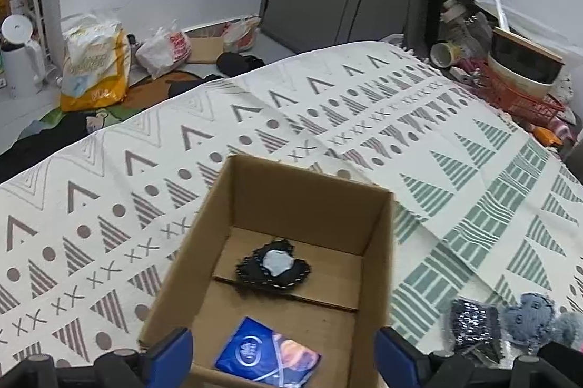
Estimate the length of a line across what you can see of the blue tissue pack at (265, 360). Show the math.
Physical size ≈ 6.9 cm
Endpoints: (228, 341), (306, 381)
Size in the image = √((306 - 228)² + (381 - 341)²) = 88 px
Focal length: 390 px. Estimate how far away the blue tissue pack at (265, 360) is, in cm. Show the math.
Depth = focal length · physical size / size in the image = 390 · 6.9 / 88 = 30.6 cm
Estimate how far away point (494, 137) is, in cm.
59.3
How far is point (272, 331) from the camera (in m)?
0.311
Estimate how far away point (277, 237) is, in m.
0.407
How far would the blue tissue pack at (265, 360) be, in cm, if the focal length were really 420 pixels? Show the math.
Depth = focal length · physical size / size in the image = 420 · 6.9 / 88 = 32.9 cm
